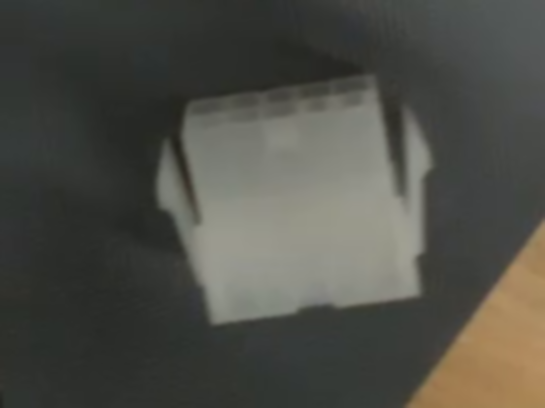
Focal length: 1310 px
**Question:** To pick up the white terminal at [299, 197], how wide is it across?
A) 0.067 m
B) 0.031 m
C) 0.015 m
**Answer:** B

